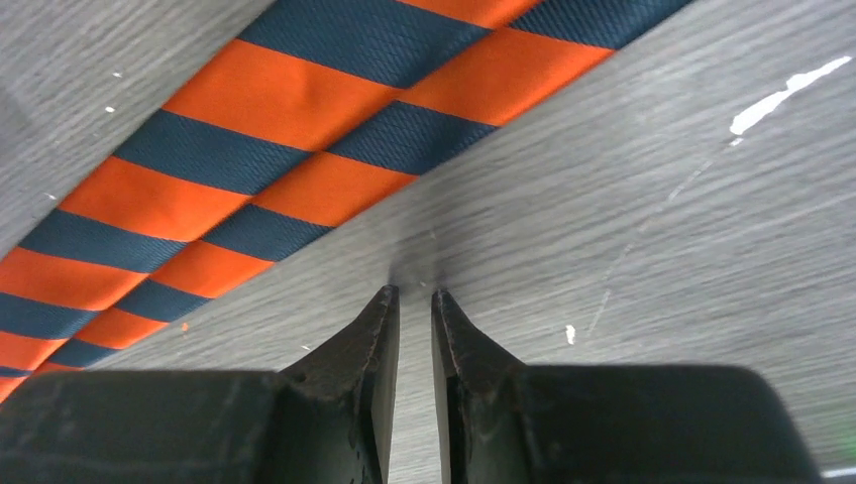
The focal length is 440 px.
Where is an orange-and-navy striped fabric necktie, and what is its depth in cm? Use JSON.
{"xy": [354, 90], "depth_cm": 11.2}
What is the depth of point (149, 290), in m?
0.156
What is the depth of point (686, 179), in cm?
12.1
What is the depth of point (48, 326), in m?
0.164
